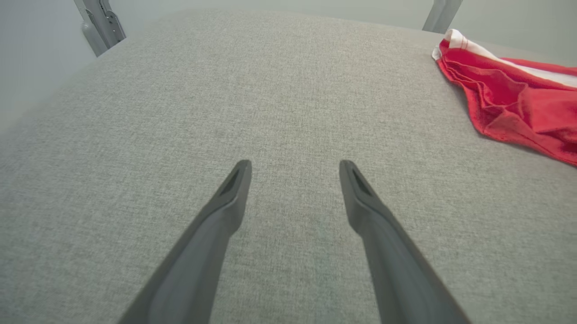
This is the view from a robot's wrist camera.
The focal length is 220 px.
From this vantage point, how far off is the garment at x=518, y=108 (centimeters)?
about 17.4 cm

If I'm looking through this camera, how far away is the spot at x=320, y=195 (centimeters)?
about 14.2 cm

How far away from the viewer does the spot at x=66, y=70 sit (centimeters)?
about 51.5 cm

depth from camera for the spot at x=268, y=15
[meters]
about 0.335 m

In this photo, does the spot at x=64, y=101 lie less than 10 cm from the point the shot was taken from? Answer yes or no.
no

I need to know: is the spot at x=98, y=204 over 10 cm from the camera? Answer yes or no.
yes

